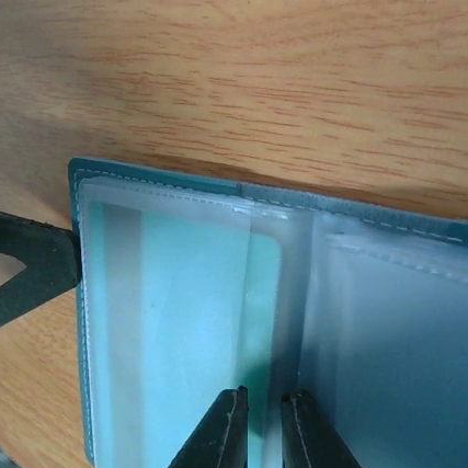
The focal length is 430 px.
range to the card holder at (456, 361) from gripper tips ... 0.044m.
